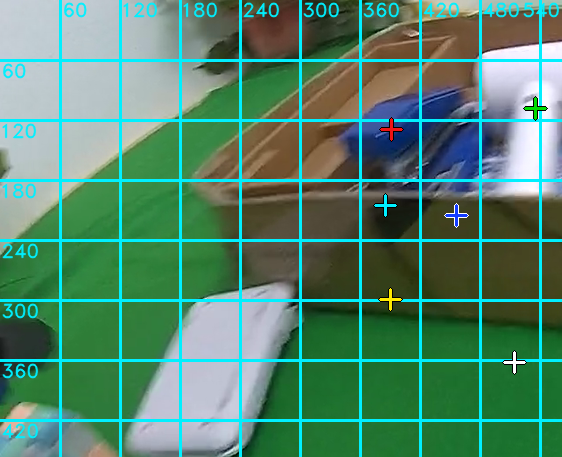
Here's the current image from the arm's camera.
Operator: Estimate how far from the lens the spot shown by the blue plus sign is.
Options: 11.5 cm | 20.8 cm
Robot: 20.8 cm
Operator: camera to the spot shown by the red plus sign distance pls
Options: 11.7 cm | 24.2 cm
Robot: 24.2 cm
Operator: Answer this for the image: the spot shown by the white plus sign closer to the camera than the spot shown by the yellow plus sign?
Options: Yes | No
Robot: Yes
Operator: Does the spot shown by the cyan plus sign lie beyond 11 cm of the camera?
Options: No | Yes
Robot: Yes
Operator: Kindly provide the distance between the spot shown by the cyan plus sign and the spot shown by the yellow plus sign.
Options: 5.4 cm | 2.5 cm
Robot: 5.4 cm
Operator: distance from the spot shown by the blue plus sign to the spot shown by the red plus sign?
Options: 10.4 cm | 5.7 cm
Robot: 5.7 cm
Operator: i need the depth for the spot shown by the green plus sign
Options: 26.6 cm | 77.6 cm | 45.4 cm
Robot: 26.6 cm
